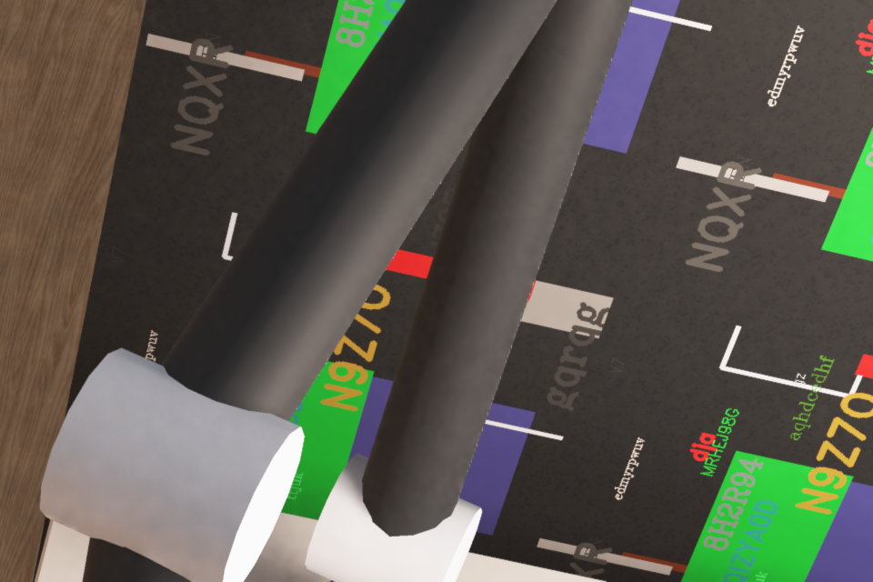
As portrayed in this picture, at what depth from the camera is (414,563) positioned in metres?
1.357

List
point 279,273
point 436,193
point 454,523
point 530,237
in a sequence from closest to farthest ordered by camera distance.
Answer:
point 279,273 < point 530,237 < point 454,523 < point 436,193

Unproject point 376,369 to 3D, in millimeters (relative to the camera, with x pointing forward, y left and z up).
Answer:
(1615, 40, -51)

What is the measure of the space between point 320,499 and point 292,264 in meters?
0.742

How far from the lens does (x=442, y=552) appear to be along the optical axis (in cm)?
135.6

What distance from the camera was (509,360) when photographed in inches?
63.16

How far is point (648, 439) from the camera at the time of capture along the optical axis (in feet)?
5.377

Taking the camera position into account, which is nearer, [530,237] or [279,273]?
[279,273]

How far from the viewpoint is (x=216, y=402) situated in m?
0.933

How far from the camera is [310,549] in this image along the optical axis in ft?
4.502

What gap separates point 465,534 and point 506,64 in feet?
1.335

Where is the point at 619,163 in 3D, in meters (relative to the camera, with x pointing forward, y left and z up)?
(1.506, -0.112, 0.078)

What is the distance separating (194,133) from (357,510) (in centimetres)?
28.2

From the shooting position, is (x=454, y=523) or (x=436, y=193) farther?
(x=436, y=193)

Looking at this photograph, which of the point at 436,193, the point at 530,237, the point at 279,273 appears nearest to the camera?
the point at 279,273

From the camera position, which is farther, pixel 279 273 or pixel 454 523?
pixel 454 523

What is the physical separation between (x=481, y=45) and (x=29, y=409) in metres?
1.925

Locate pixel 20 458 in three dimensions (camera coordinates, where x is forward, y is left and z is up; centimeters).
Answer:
(279.5, 47.1, -19.0)

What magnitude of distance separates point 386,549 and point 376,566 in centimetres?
1.2

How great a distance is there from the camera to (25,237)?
10.187 feet

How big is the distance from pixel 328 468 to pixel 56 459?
754 millimetres

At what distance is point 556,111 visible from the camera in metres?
1.210

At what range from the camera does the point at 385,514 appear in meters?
1.356
